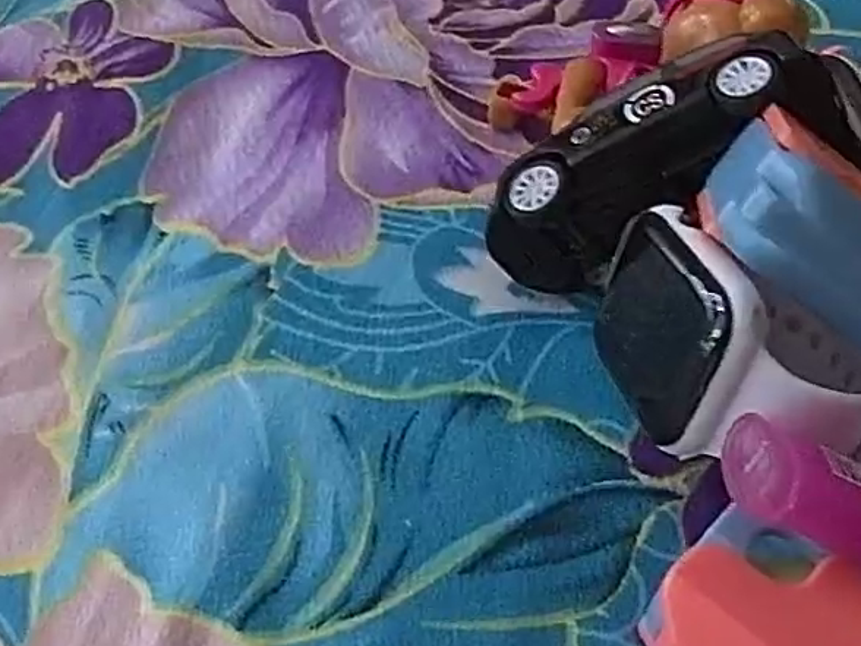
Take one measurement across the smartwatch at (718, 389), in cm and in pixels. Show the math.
Real size ~ 3.1 cm
Opposite edges: (671, 451), (786, 303)
Size in the image = sqrt((786 - 671)**2 + (451 - 303)**2) = 187 px
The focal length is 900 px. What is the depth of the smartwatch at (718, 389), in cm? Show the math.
Distance = focal length * real size / size in the image = 900 * 3.1 / 187 = 14.9 cm
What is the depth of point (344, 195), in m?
0.197
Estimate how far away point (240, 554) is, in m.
0.150
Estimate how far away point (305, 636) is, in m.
0.144
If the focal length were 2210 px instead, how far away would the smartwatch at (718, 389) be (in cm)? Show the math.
Distance = focal length * real size / size in the image = 2210 * 3.1 / 187 = 36.6 cm
